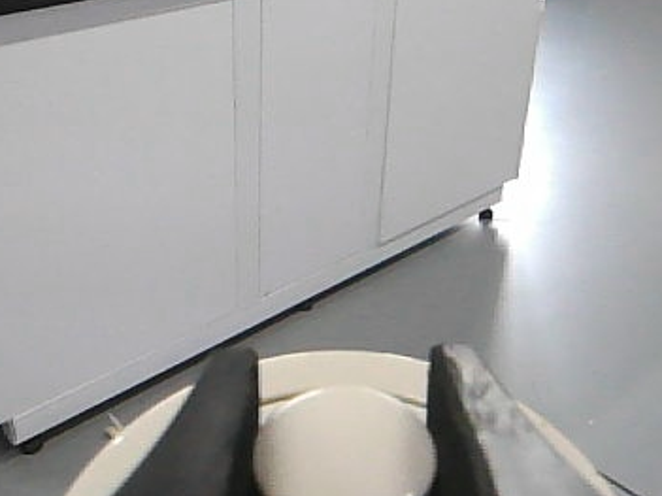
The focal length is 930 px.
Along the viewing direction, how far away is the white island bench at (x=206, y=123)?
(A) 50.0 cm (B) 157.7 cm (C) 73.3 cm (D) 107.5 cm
(B) 157.7 cm

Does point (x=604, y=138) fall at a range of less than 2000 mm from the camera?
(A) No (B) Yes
(A) No

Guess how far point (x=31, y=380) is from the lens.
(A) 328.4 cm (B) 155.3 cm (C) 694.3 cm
(B) 155.3 cm

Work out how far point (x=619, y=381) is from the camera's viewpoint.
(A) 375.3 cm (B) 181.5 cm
(B) 181.5 cm

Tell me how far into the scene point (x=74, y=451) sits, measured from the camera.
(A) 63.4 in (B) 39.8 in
(A) 63.4 in

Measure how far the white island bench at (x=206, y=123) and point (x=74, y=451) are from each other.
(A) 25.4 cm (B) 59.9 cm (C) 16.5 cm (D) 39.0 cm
(B) 59.9 cm

